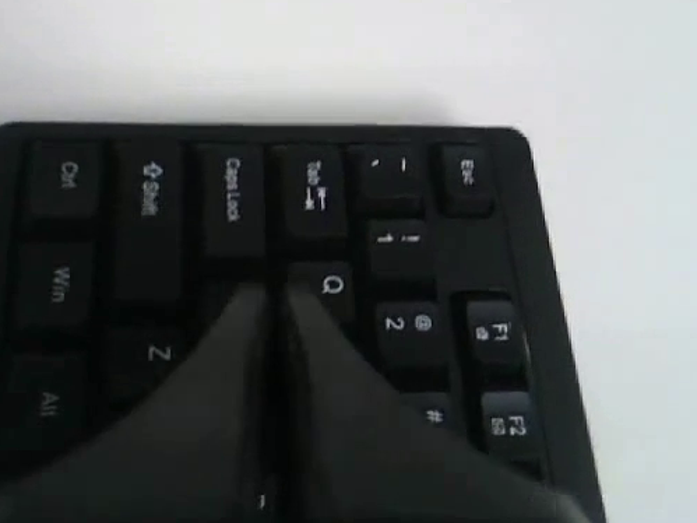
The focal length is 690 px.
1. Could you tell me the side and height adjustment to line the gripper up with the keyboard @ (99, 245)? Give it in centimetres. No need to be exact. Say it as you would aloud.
Four centimetres to the left / one centimetre up.
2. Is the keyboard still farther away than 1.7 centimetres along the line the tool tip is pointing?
Yes.
